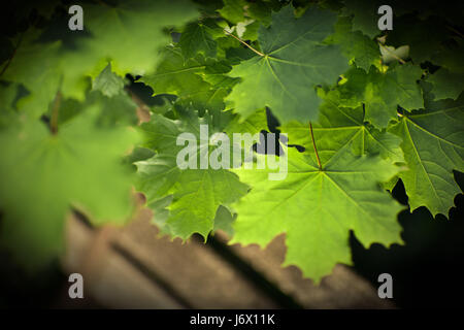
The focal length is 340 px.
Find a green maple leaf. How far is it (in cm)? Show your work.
Location: (320, 207)
Edges: (237, 218), (392, 199)
Size in pixels = √((392 − 237)² + (218 − 199)²) = 156 px
Physical size ≈ 12.5 cm
Depth = focal length × physical size / size in pixels = 340 × 12.5 / 156 = 27.2 cm
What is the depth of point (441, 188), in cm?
30.7
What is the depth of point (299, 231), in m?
0.271
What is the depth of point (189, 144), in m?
0.302
